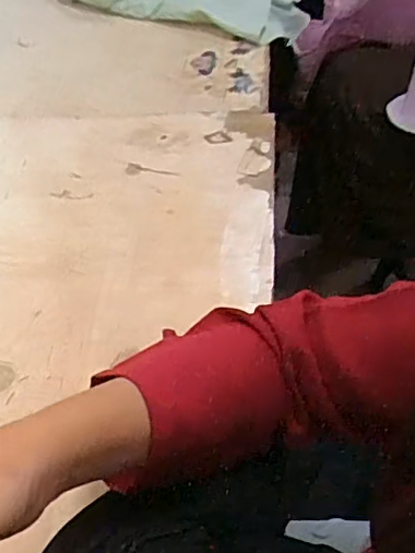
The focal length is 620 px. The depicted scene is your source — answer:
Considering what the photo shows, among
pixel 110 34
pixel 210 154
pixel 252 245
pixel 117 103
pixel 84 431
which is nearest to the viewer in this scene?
pixel 84 431

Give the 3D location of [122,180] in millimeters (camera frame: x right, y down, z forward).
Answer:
(-91, -101, 678)

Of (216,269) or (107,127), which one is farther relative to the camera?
(107,127)

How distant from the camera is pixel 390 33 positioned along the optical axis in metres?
1.020

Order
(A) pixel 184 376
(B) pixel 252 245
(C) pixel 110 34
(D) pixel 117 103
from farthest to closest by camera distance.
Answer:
(C) pixel 110 34
(D) pixel 117 103
(B) pixel 252 245
(A) pixel 184 376

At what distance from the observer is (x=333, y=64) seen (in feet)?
3.585

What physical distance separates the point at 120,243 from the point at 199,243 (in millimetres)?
78

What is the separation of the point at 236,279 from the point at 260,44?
1.414 feet

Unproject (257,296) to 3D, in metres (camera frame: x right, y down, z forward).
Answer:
(0.043, 0.018, 0.547)

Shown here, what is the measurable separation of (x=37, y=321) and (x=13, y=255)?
0.311 ft

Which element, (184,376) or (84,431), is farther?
(184,376)

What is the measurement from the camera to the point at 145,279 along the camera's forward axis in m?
0.570

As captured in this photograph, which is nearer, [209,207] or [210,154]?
[209,207]

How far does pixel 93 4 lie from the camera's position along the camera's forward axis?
97.5 cm

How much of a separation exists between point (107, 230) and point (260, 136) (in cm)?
20.9

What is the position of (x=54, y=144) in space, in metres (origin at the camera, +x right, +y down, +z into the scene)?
(-0.177, -0.150, 0.727)

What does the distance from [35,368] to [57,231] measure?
17.0cm

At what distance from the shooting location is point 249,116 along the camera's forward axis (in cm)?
74.3

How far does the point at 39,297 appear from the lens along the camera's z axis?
0.561 meters

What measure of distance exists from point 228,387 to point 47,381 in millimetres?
174

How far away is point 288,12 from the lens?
94.3 cm

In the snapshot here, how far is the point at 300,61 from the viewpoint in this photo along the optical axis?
3.547ft

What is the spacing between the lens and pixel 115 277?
0.574 metres
